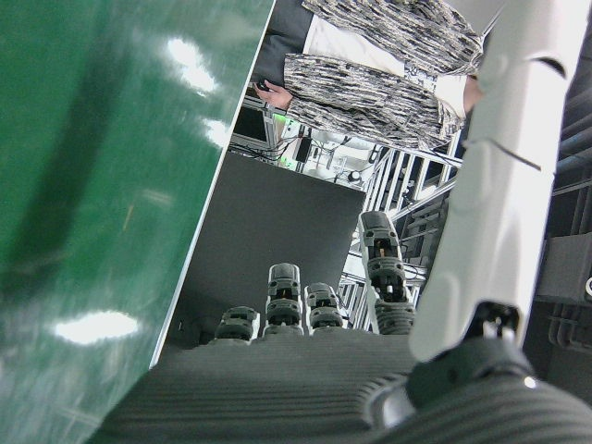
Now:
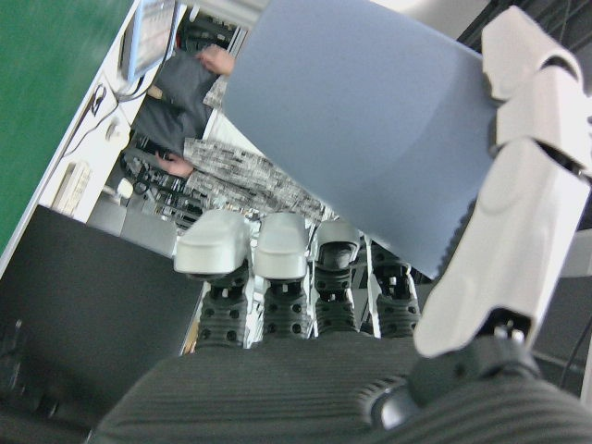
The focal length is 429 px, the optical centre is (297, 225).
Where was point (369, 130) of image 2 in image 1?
out of view
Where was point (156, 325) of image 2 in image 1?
[315, 253]
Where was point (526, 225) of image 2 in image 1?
moved
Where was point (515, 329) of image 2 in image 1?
on the gripper
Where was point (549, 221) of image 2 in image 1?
moved
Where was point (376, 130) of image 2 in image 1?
out of view
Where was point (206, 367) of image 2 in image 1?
on the gripper
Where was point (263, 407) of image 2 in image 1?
on the gripper
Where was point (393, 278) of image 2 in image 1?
moved
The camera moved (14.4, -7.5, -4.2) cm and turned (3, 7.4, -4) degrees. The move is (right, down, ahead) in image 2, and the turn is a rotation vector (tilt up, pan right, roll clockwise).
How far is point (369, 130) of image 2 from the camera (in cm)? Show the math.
Match in image 1: out of view, so can't triangulate
Depth ~ 11.3 cm
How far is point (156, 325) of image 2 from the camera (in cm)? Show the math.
Match in image 1: (315, 253)
Lens distortion: small
Without the rotation = (315, 253) rotated by (-3, -7.4, 4) degrees = (257, 275)
Disparity in x = 257 - 156 = 101 px
Pixels from centre = 257 - 297 = -40 px
Depth = (focal length * move right - pixels from centre * move ahead) / disparity = (429 * 14.4 - (-40) * (-4.2)) / 101 = (6177.6 - 168) / 101 = 6009.6 / 101 = 59.5 cm
